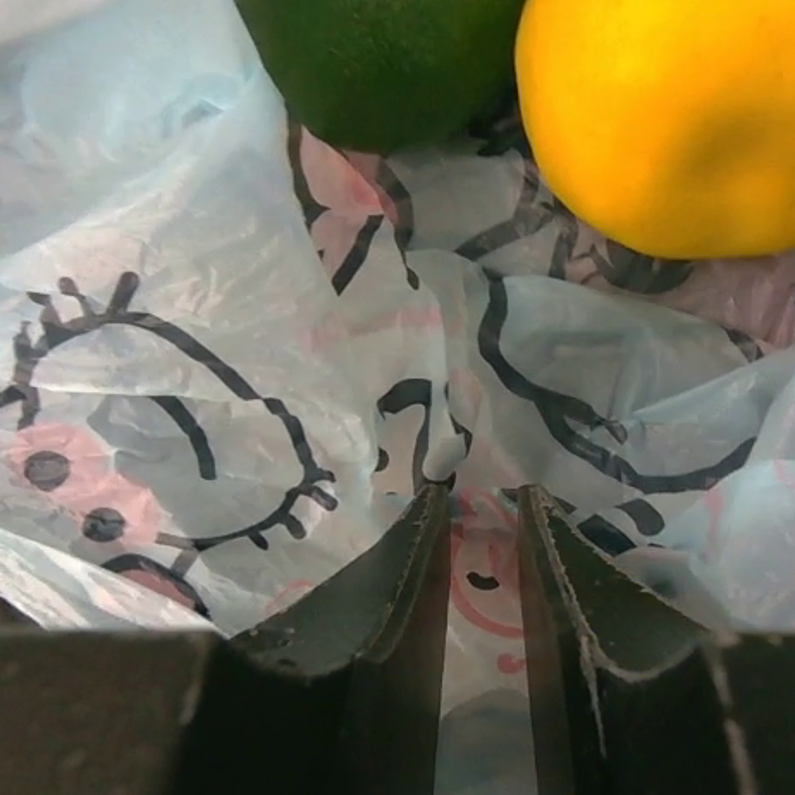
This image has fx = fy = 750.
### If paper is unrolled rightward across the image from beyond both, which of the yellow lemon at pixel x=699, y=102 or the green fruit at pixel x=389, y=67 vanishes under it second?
the yellow lemon

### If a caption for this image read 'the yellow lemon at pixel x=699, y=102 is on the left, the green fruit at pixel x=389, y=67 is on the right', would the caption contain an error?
yes

